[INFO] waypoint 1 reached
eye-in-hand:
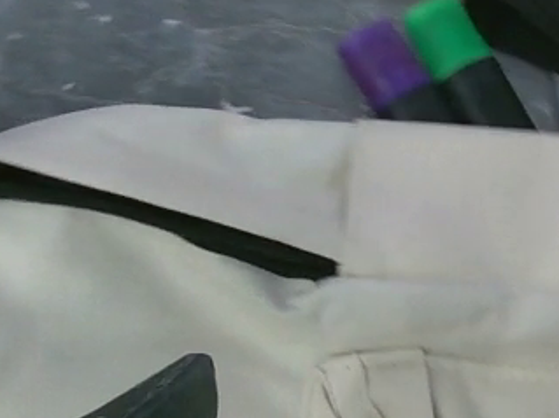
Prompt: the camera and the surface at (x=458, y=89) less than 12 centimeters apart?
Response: no

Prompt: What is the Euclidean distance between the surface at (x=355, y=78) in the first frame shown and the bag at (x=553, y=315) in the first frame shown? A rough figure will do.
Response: 14 centimeters

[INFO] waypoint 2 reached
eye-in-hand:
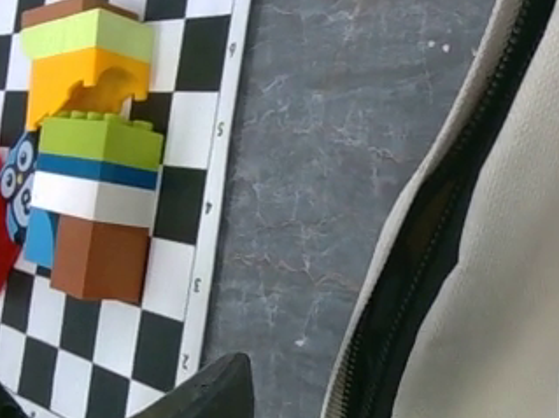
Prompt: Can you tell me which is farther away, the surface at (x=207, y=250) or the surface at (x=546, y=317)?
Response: the surface at (x=207, y=250)

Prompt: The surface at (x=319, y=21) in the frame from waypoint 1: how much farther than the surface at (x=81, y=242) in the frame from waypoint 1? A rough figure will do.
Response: 10 centimeters

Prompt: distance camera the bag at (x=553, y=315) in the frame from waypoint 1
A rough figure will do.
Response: 22 centimeters

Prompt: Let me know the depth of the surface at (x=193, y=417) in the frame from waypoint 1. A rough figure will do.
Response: 13 centimeters

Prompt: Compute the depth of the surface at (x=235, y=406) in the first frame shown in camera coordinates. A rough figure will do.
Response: 23 centimeters

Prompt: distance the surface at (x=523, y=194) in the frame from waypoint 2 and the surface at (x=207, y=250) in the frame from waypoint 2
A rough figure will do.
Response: 20 centimeters

